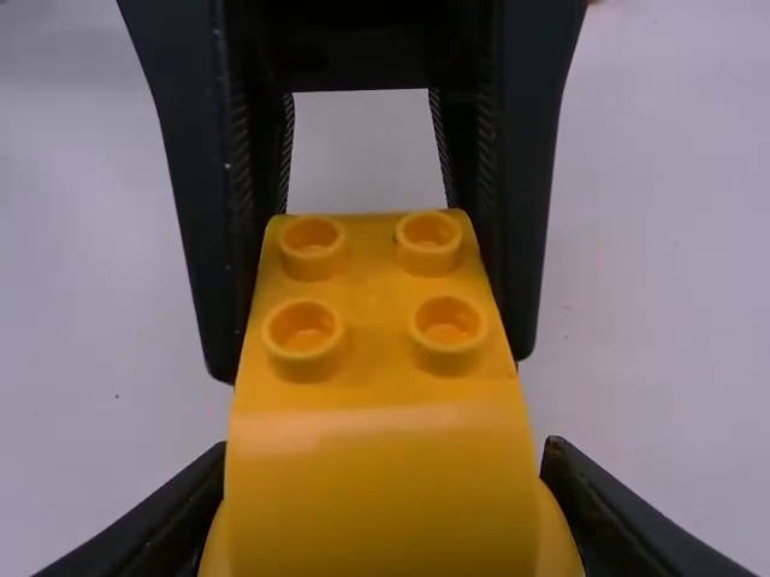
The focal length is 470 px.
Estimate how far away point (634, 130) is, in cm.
22.5
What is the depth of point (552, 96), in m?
0.06
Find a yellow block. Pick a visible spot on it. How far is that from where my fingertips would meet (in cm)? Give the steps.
Where the fingertips would meet: pixel (389, 467), depth: about 9.5 cm
Yellow block: pixel (380, 456), depth: about 5.0 cm
Ahead = object depth - fingertip depth = 5.0 - 9.5 = -4.5 cm
Right of the fingertips: about -0.1 cm
Down from the fingertips: about -1.7 cm
Total distance = sqrt(ahead^2 + right^2 + down^2) = sqrt((-4.5)^2 + (-0.1)^2 + (-1.7)^2) = 4.8 cm
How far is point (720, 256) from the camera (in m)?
0.16
